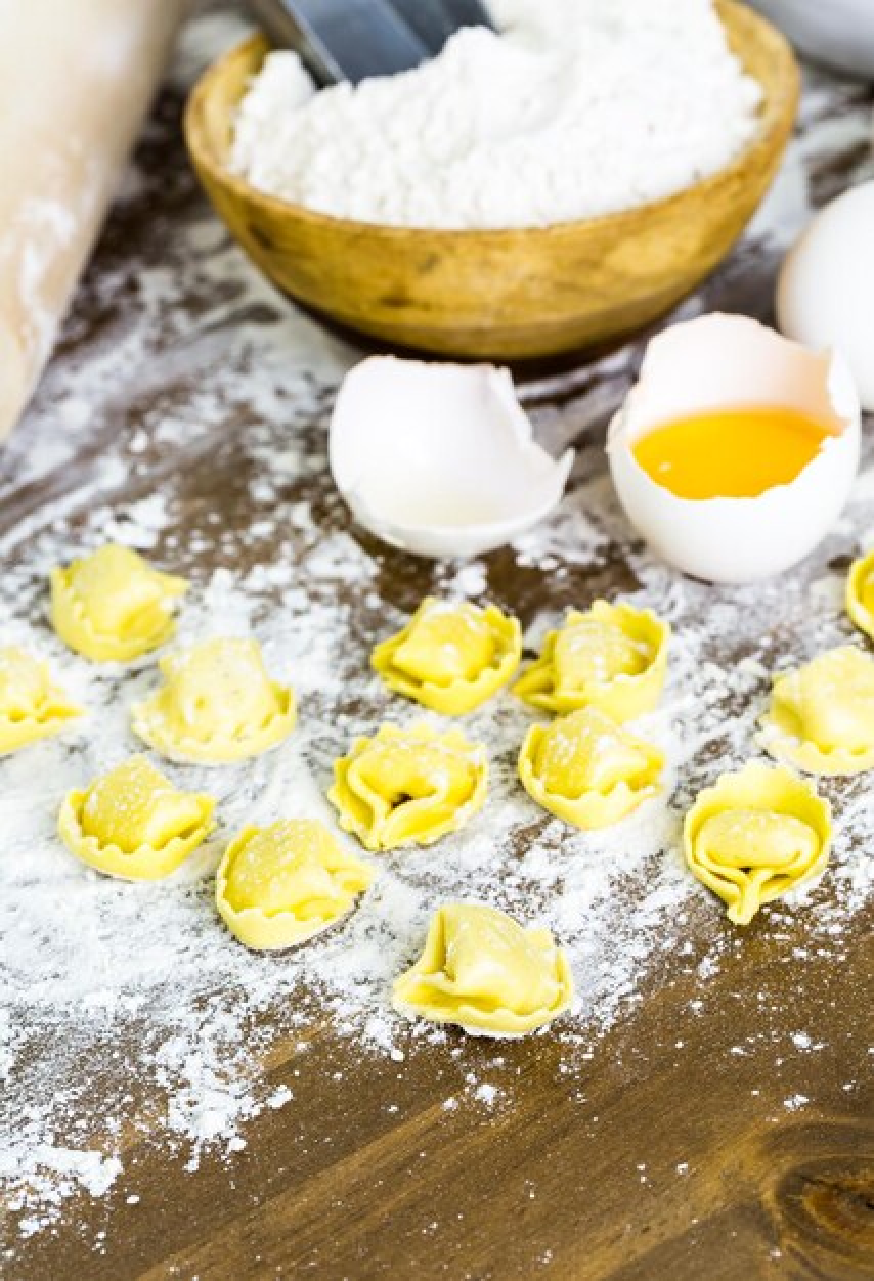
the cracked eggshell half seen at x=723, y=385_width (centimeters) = 4.4
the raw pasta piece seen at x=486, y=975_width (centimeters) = 2.6
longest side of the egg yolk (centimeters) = 3.5
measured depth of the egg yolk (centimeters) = 45.7
